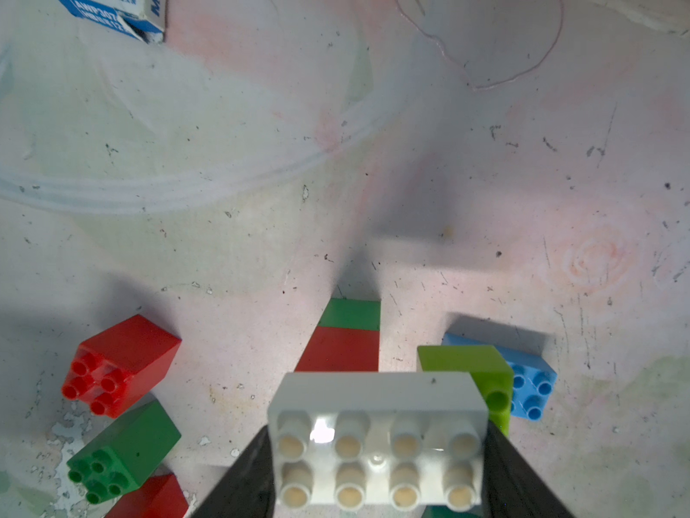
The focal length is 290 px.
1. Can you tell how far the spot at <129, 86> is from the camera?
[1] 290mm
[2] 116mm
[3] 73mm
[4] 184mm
[4]
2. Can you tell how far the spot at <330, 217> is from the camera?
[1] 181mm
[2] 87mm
[1]
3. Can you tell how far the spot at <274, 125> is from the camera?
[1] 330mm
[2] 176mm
[2]
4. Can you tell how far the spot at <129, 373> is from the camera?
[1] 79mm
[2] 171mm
[2]
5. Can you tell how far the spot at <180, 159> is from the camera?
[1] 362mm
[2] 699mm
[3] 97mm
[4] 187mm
[4]
